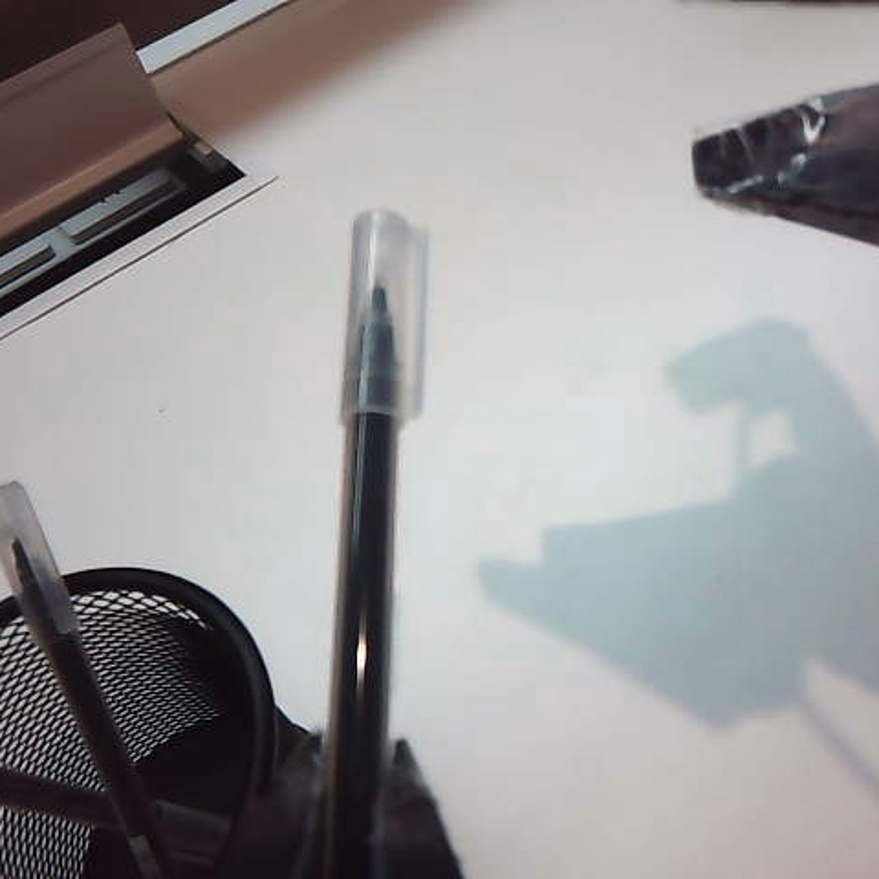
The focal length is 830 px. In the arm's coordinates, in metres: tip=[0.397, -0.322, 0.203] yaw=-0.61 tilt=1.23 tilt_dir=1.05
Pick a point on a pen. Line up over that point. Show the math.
Pen: pixel (368, 550)
Going straight down, the gripper lands at: (360, 783)
Gap right in the image ≈ 0.000 m
Gap up in the image ≈ 0.028 m
Image right, in the arm's axes = (cos(yaw), sin(yaw)) = (cos(-0.61), sin(-0.61)) = (0.820, -0.573)
Image up, in the arm's axes = (-sin(yaw), cos(yaw)) = (0.573, 0.820)
Move = gap right * image right + gap up * image up = 0.000 * (0.820, -0.573) + 0.028 * (0.573, 0.820) = (0.016, 0.023) m
Target = tip + move = (0.397, -0.322) + (0.016, 0.023) = (0.413, -0.299) m
Distance to move = sqrt(0.016^2 + 0.023^2) = 0.028 m
Lined up to begin with (within 0.02 m)? 0.028 >= 0.02, so no
